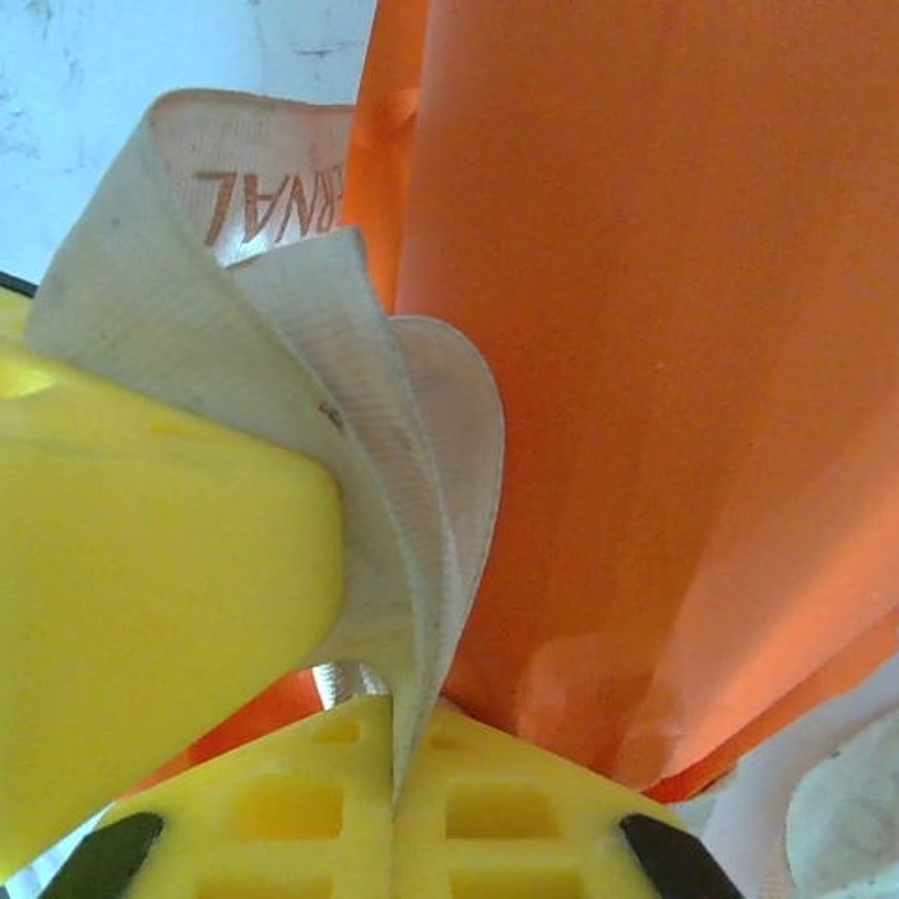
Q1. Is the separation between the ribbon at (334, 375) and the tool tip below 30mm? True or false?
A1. False.

